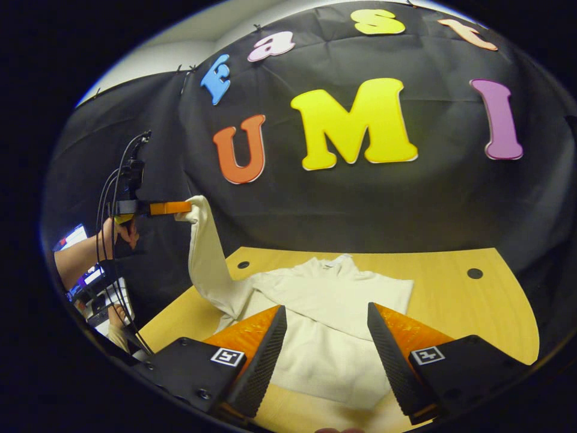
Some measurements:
- Is distance camera to the cream garment at (x=326, y=318) smaller than 20 cm?
A. Yes
B. No
- B
- Distance from camera: which is greater, the spot at pixel (x=434, y=162) or the spot at pixel (x=308, y=178)?
A. the spot at pixel (x=434, y=162)
B. the spot at pixel (x=308, y=178)
- B
- What's the distance from my viewpoint to the spot at pixel (x=365, y=270)?
A. 26.4 cm
B. 12.4 cm
C. 56.5 cm
- C
- What's the extra depth of the spot at pixel (x=279, y=177) beyond the spot at pixel (x=431, y=139)?
A. 62.3 cm
B. 31.1 cm
- B
- How far is the cream garment at (x=326, y=318) from the spot at pixel (x=431, y=139)?
A. 289.0 cm
B. 60.6 cm
C. 132.3 cm
- B
- Are the camera and the spot at pixel (x=389, y=157) more than 34 cm apart?
A. Yes
B. No
- A
- Estimate the distance between the camera and the spot at pixel (x=353, y=187).
A. 261.1 cm
B. 57.8 cm
C. 157.9 cm
D. 95.5 cm
- B
- How long would a straight line from the spot at pixel (x=389, y=157) to the spot at pixel (x=434, y=162) be?
A. 13.8 cm
B. 25.4 cm
C. 7.5 cm
D. 4.1 cm
- A
